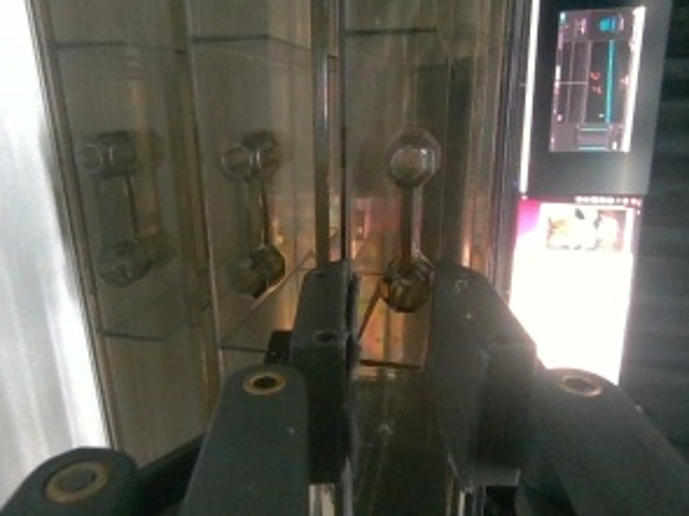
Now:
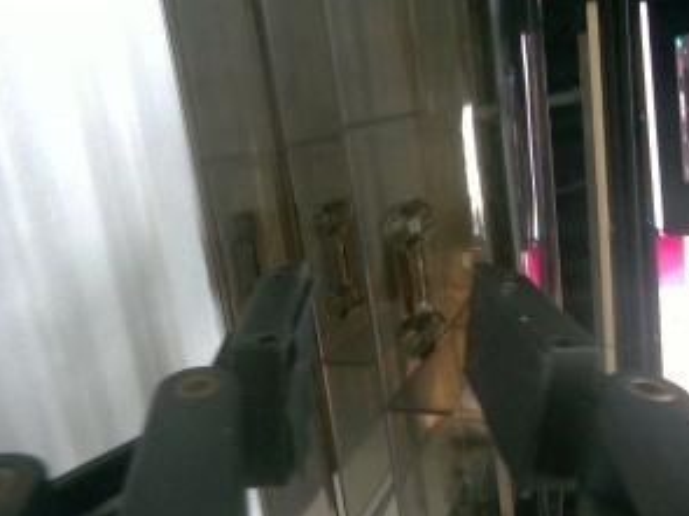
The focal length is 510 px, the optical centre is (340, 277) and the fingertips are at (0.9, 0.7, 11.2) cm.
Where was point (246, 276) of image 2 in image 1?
[116, 223]
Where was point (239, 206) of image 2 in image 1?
[110, 120]
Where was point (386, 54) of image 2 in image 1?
out of view
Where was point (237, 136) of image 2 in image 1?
[112, 19]
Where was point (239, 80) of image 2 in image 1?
out of view
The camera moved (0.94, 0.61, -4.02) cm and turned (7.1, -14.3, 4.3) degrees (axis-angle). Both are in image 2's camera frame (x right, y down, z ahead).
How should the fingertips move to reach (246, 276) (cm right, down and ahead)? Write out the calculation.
Match in image 1: (116, 223)
Lens distortion: small
Corrected for the turn = (116, 223) rotated by (-7.1, 14.3, -4.3) degrees = (255, 299)
Shift in y = 299 - 276 = 23 px
Pixels from centre = 299 - 277 = 22 px
Depth = (focal length * move down - pixels from centre * move ahead) / shift = (510 * 0.61 - 22 * (-4.02)) / 23 = (311.1 - (-88.44)) / 23 = 399.54 / 23 = 17.4 cm
Right of the camera = (x - centre x) * depth / focal length = (246 - 340) * 17.4 / 510 = -3.2 cm
Down from the camera = (y - centre y) * depth / focal length = (276 - 277) * 17.4 / 510 = 0.0 cm
Offset = (right, down, depth) - fingertips = (-3.2, 0.0, 17.4) - (0.9, 0.7, 11.2) = (-4.1, -0.7, 6.2) cm
Would the fingertips close on that exact spot? no
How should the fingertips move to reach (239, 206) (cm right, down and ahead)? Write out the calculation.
Match in image 1: (110, 120)
Lens distortion: small
Corrected for the turn = (110, 120) rotated by (-7.1, 14.3, -4.3) degrees = (247, 207)
Shift in x = 247 - 239 = 8 px, too small to triangulate
Depth by eye ≈ 17.0 cm
Right of the camera = (x - centre x) * depth / focal length = (239 - 340) * 17.0 / 510 = -3.4 cm
Down from the camera = (y - centre y) * depth / focal length = (206 - 277) * 17.0 / 510 = -2.4 cm
Offset = (right, down, depth) - fingertips = (-3.4, -2.4, 17.0) - (0.9, 0.7, 11.2) = (-4.3, -3.1, 5.8) cm
Would the fingertips close on that exact spot? no
